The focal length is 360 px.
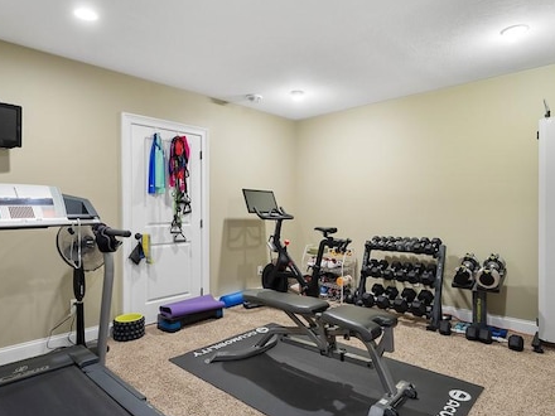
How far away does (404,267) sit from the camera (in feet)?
13.7

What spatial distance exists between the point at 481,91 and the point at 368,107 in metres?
1.39

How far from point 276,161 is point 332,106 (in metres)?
1.17

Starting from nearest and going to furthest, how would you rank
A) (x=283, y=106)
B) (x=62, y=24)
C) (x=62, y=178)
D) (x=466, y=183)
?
(x=62, y=24) < (x=62, y=178) < (x=466, y=183) < (x=283, y=106)

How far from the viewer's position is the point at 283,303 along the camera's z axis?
2.76 m

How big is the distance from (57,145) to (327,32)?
8.56ft

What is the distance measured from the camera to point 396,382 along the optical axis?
255cm

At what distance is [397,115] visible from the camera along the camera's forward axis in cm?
458

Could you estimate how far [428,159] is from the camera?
432cm

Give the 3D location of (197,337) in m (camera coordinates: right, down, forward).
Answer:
(-0.79, 1.29, 3.57)

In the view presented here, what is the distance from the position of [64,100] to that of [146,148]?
88 cm

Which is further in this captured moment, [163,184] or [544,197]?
[163,184]

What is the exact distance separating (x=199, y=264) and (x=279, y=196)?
1.69 meters

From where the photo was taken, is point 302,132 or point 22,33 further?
point 302,132

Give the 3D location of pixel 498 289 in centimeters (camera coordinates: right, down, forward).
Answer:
(213, 78, 338)

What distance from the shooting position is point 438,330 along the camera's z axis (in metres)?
3.64

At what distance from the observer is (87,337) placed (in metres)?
3.53

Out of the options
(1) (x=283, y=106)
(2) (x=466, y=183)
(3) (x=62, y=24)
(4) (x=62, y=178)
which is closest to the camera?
(3) (x=62, y=24)

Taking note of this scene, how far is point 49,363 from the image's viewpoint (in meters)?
2.39

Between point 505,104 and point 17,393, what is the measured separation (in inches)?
187

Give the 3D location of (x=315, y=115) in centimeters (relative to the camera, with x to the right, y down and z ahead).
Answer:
(59, -141, 548)

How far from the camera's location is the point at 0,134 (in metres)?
2.93

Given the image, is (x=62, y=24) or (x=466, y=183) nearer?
(x=62, y=24)
